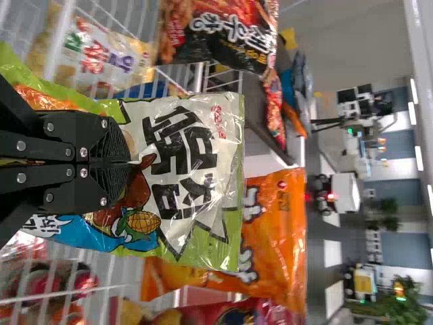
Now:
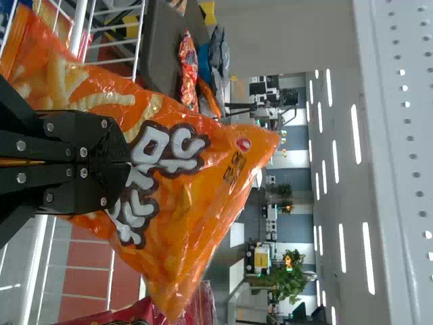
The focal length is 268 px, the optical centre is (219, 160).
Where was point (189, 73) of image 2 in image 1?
[274, 100]
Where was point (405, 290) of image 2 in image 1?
out of view
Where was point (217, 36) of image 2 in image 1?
[298, 61]
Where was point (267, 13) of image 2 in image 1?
[349, 27]
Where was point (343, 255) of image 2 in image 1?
out of view
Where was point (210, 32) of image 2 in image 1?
[291, 57]
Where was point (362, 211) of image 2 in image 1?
out of view
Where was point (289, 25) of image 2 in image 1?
[375, 34]
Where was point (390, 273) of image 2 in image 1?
out of view
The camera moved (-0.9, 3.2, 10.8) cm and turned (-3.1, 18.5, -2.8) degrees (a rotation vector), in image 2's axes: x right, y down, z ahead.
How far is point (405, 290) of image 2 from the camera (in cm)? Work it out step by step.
Same point in image 1: out of view, so can't triangulate
Depth by eye ~ 20.1 cm
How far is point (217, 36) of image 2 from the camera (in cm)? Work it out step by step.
Same point in image 1: (298, 61)
Lens distortion: small
Corrected for the turn = (298, 61) rotated by (3.1, -18.5, 2.8) degrees = (215, 51)
Disparity in y = 51 - 36 = 15 px
Pixels from centre = 51 - 160 = -109 px
Depth = (focal length * move down - pixels from centre * move ahead) / disparity = (268 * 3.2 - (-109) * 10.8) / 15 = (857.6 - (-1177.2)) / 15 = 2034.8 / 15 = 135.7 cm
